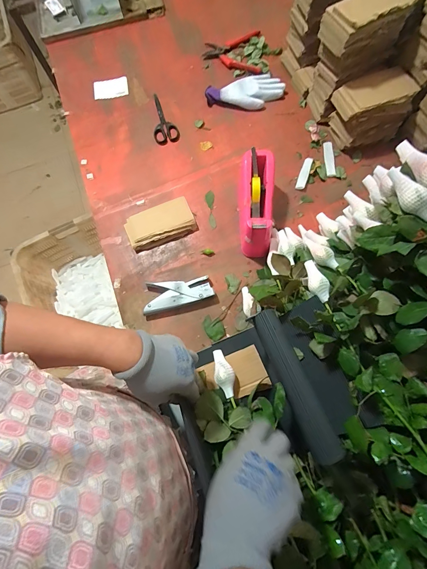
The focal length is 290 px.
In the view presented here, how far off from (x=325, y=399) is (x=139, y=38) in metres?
1.050

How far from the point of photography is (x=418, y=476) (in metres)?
0.408

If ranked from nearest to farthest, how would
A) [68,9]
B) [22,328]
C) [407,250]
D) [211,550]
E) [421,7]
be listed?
[211,550], [22,328], [407,250], [421,7], [68,9]

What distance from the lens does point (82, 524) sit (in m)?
0.188

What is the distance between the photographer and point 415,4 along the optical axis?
0.557 metres

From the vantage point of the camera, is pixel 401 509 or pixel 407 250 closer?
pixel 407 250

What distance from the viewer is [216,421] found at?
0.465 metres

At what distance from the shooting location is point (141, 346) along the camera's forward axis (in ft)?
1.194

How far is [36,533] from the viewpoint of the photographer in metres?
0.161

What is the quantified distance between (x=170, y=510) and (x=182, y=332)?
13.08 inches

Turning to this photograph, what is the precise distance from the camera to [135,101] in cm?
80.5

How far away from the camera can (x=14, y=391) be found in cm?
22.6

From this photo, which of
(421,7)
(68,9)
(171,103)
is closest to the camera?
(421,7)

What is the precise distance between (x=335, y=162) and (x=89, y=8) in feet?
2.956

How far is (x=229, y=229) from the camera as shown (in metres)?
0.673

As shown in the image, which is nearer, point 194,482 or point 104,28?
point 194,482

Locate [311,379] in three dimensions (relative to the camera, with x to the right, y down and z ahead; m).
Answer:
(0.167, 0.161, 0.491)

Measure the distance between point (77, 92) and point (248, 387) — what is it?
876 mm

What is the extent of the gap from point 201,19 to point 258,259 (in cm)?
81.1

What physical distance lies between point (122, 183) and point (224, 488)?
0.669 meters

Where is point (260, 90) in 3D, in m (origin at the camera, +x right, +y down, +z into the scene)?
(0.125, -0.510, 0.760)

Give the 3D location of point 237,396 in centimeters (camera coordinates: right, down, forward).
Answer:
(4.2, 19.5, 50.4)

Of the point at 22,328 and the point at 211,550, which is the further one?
the point at 22,328
